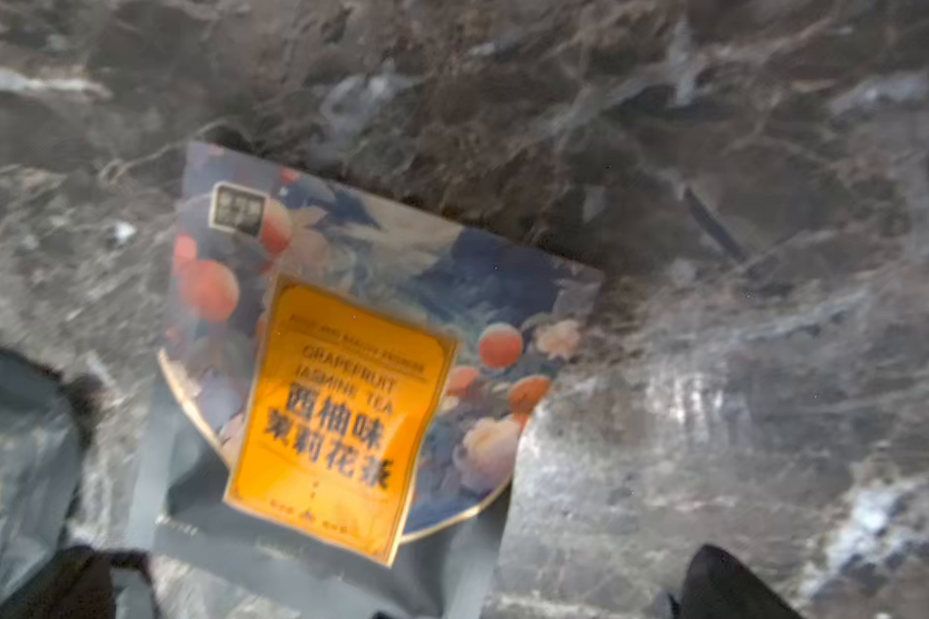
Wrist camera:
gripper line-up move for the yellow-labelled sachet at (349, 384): left 0.3 inches; up 0.2 inches
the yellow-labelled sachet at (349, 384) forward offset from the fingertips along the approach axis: 1.3 inches
